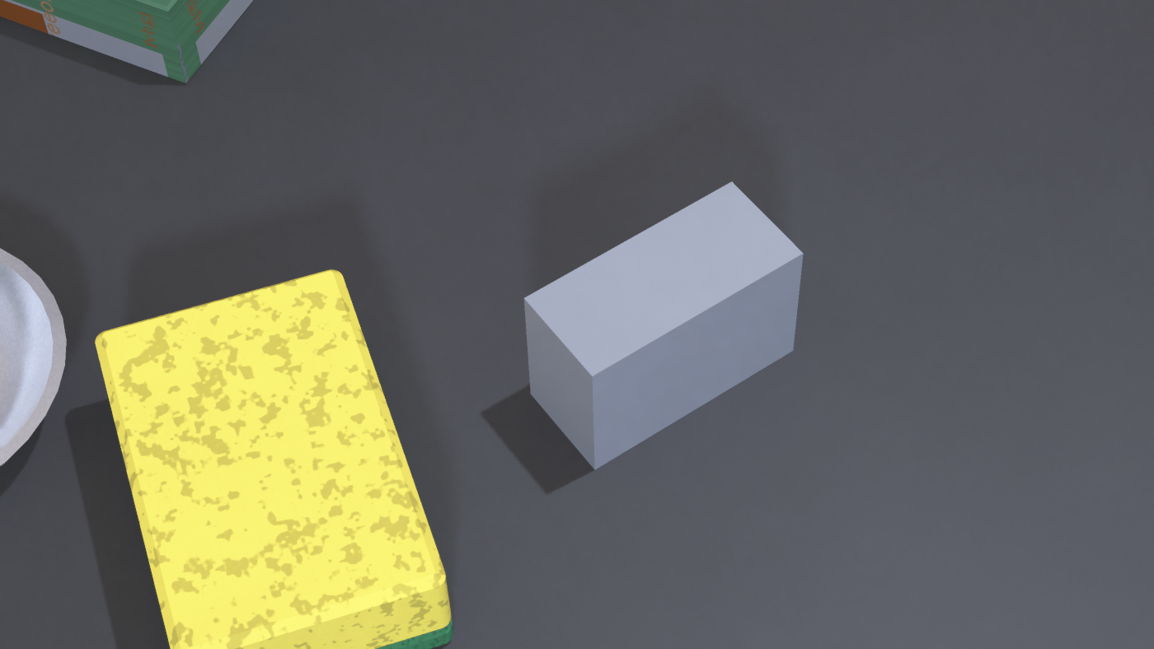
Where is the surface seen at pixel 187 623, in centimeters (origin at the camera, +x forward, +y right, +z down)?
(41.1, -7.7, 5.9)

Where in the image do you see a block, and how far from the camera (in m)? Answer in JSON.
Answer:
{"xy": [663, 323], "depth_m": 0.441}

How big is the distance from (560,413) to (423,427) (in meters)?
0.032

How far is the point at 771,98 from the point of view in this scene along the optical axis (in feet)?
1.733

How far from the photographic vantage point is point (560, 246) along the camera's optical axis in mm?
501

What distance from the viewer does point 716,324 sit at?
0.450m

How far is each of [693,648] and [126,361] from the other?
13.7cm

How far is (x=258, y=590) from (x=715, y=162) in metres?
0.169

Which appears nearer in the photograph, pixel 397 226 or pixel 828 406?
pixel 828 406

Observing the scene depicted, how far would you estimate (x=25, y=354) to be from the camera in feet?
1.563

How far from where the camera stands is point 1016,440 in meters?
0.464

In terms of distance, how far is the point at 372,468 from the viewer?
0.432m

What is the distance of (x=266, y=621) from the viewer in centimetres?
41.1

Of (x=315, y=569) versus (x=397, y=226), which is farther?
(x=397, y=226)

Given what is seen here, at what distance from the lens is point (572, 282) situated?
448 mm

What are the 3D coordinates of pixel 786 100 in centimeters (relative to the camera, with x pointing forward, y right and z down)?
(52.8, 5.3, -5.7)

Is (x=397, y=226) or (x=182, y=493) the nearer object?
(x=182, y=493)
